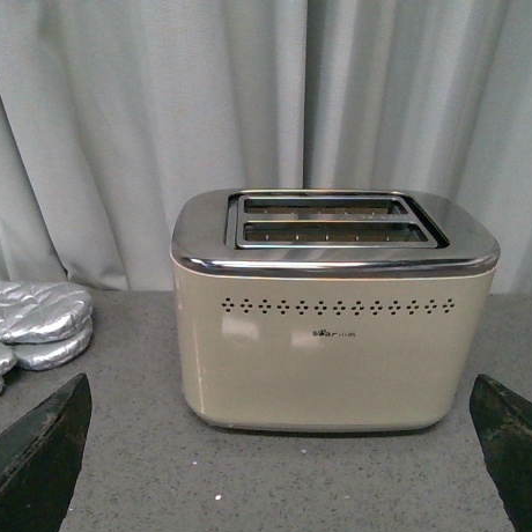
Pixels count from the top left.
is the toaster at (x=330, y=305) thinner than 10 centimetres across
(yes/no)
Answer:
No.
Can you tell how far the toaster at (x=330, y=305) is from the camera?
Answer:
33.0 centimetres or so.
